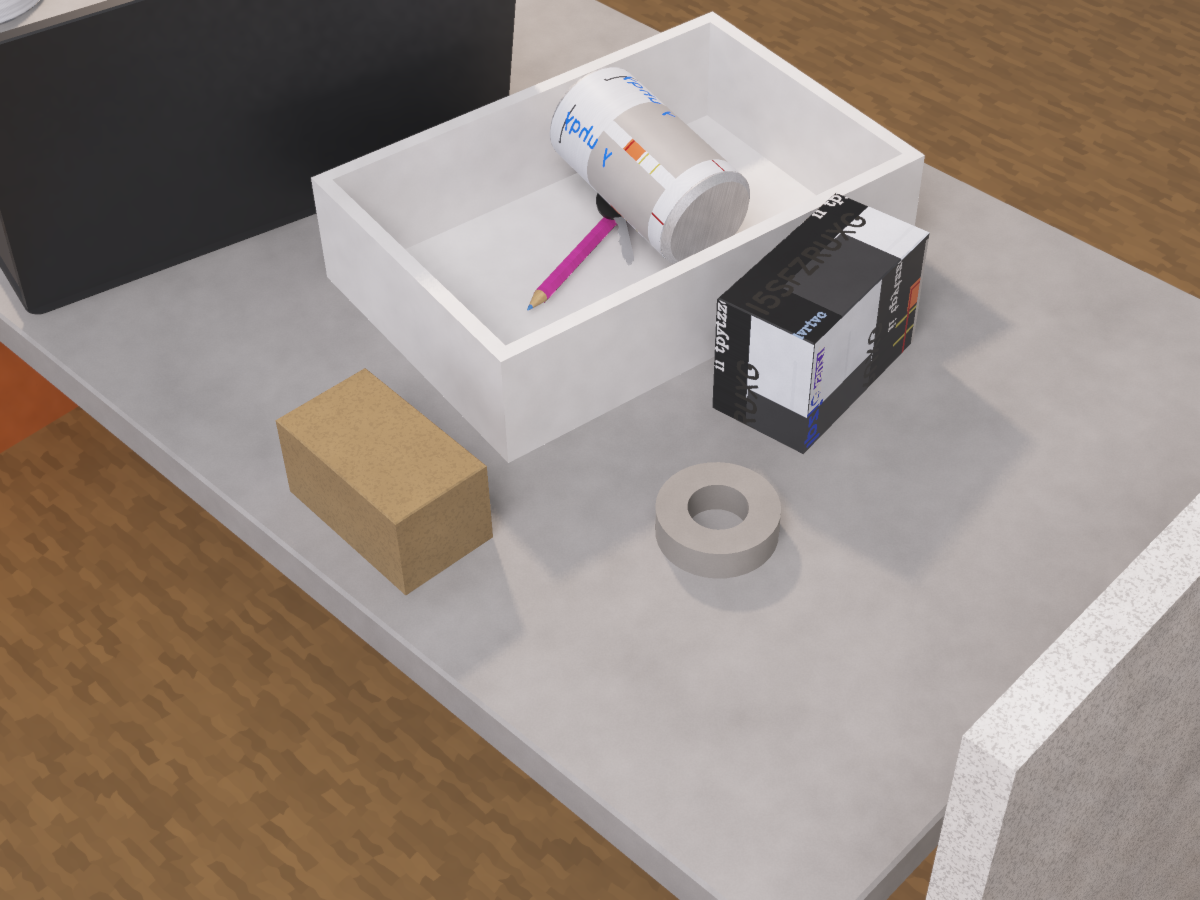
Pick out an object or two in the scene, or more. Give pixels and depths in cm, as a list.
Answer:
- laptop (212, 121): 100.6 cm
- can (648, 164): 101.1 cm

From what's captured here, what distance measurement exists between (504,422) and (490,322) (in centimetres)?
11.8

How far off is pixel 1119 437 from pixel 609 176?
0.328 meters

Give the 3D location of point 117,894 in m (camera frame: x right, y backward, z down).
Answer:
(-0.507, -1.833, 0.467)

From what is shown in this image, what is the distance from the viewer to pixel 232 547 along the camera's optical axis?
2.175 metres

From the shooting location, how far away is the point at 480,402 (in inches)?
37.55

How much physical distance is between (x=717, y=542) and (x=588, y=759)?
137 millimetres

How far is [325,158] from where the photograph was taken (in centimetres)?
108.2

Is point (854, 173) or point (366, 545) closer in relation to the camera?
point (366, 545)

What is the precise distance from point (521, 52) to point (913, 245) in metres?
0.408

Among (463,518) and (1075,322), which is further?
(1075,322)

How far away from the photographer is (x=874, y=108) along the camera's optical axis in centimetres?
282.5

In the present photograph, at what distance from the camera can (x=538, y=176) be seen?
112.1 centimetres

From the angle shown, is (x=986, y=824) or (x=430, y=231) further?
(x=430, y=231)

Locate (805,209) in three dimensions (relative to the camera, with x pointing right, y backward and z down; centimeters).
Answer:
(11.7, -99.2, -13.7)

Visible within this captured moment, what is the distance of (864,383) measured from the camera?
987mm

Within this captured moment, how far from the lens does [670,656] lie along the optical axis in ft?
2.830

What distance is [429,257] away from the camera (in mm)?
1081
